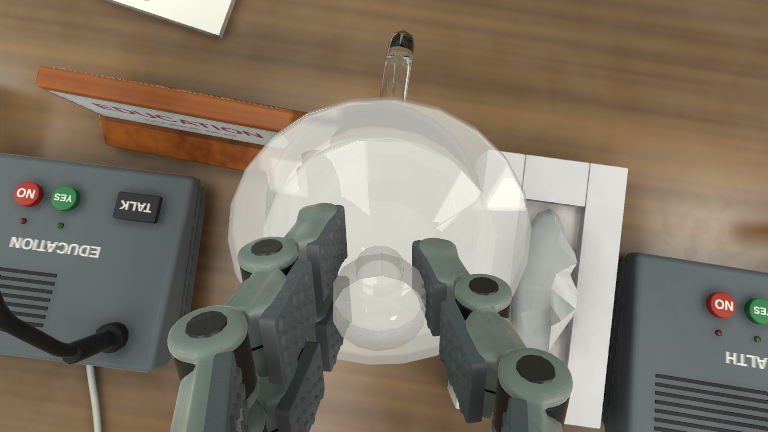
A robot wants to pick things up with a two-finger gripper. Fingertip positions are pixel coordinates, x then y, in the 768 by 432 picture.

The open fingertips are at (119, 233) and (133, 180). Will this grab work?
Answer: Yes

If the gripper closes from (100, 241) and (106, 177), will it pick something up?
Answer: No

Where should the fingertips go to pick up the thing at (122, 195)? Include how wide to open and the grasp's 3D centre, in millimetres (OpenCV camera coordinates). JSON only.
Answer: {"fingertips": [[132, 235], [146, 182]], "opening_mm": 44, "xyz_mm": [-194, -6, 367]}

